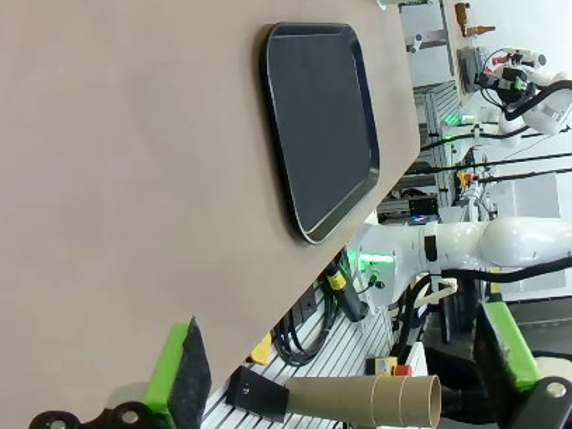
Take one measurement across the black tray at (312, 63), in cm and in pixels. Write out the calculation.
True size: about 27.7 cm
Edge pixels: (303, 24), (341, 219)
Size in the image = sqrt((341 - 303)^2 + (219 - 24)^2) = 199 px
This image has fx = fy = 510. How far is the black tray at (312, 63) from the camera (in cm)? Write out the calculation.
Distance = focal length * true size / size in the image = 510 * 27.7 / 199 = 71.0 cm
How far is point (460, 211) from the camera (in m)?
2.775
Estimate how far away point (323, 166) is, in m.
0.708
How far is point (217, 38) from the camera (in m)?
0.476
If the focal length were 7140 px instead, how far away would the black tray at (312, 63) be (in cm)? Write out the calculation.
Distance = focal length * true size / size in the image = 7140 * 27.7 / 199 = 993.9 cm
